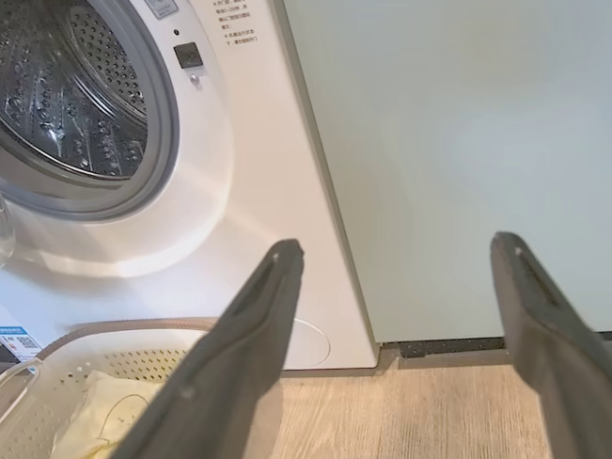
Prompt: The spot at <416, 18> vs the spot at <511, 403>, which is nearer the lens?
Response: the spot at <416, 18>

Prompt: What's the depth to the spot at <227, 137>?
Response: 49.4 centimeters

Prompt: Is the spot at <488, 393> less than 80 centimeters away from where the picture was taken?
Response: yes

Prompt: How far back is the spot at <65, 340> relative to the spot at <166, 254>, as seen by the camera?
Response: 9.8 centimeters

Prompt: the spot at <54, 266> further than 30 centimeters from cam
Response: yes

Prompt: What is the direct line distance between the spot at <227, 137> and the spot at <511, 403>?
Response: 48.3 centimeters

